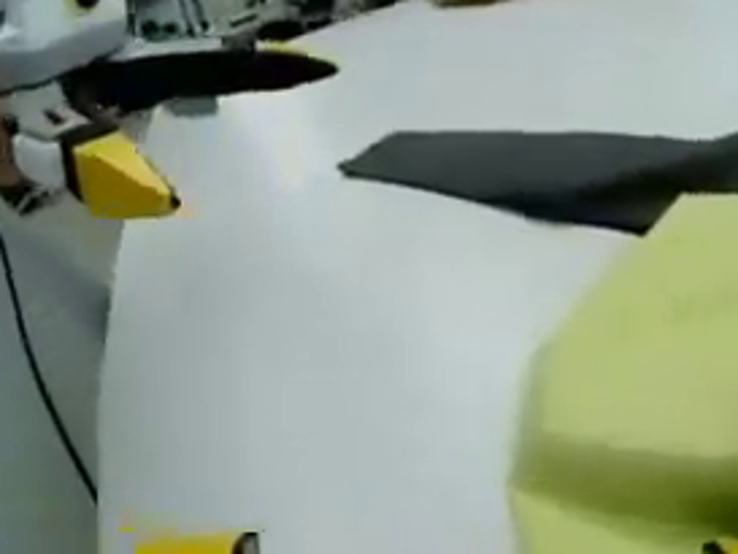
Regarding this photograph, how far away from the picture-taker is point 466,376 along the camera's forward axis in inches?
9.29

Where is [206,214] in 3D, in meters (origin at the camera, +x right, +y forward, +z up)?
(-0.153, 0.523, 0.057)

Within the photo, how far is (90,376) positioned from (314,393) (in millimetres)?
191

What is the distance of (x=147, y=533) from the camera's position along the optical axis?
22.3cm

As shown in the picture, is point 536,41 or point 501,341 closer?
point 501,341

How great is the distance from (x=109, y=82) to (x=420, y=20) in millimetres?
1063

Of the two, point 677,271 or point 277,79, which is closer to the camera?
point 677,271

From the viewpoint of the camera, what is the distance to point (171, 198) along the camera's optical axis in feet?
0.634

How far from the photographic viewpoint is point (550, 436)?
177 mm

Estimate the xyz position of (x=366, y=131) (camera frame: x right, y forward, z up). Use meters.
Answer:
(-0.005, 0.568, 0.147)

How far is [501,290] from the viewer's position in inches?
10.85

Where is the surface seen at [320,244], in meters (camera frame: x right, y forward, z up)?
(-0.033, 0.387, 0.022)

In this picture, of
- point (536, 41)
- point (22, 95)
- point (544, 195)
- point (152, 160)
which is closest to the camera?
point (22, 95)

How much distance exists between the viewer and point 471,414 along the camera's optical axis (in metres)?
0.218

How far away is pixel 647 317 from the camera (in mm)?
199

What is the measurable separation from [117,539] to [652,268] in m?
0.265

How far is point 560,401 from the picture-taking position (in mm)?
183

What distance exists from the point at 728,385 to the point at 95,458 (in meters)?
0.304

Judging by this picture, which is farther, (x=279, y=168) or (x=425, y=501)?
(x=279, y=168)

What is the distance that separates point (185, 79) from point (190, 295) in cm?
16.5

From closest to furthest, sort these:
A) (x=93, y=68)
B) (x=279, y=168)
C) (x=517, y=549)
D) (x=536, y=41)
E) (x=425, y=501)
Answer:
(x=517, y=549), (x=425, y=501), (x=93, y=68), (x=279, y=168), (x=536, y=41)

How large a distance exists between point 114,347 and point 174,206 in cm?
22.3

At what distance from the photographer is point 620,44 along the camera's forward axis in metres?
0.594
